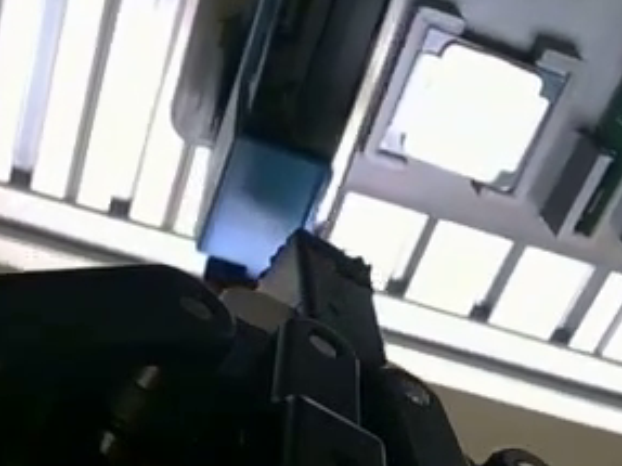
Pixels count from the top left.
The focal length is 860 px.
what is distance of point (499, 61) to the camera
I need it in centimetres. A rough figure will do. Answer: 31
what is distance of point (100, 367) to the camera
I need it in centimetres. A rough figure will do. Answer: 10
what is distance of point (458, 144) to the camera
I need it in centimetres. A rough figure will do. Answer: 32
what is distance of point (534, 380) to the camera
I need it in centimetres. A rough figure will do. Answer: 39
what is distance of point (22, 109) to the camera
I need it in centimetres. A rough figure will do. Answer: 33
